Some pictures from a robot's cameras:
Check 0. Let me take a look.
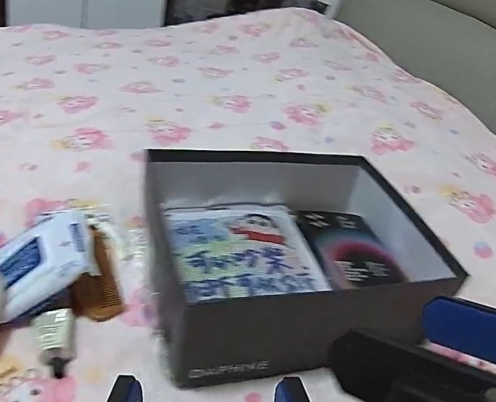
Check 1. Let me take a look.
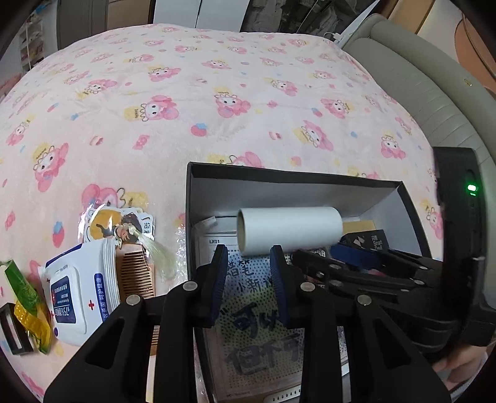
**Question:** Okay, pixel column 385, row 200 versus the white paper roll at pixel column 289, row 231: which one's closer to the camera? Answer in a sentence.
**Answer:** That would be the white paper roll at pixel column 289, row 231.

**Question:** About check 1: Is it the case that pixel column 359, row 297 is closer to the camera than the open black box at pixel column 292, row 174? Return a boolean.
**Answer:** True

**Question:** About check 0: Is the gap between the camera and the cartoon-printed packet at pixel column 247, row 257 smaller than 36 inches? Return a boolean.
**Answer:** True

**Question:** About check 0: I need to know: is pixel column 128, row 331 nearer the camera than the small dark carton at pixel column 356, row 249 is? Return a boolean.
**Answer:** True

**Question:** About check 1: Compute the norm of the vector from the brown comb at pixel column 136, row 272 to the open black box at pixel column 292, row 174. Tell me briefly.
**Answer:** roughly 7.0 inches

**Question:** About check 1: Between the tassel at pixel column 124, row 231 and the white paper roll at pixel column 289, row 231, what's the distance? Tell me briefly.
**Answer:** 6.7 inches

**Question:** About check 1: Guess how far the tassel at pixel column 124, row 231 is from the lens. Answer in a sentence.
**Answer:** It's 6.8 inches away.

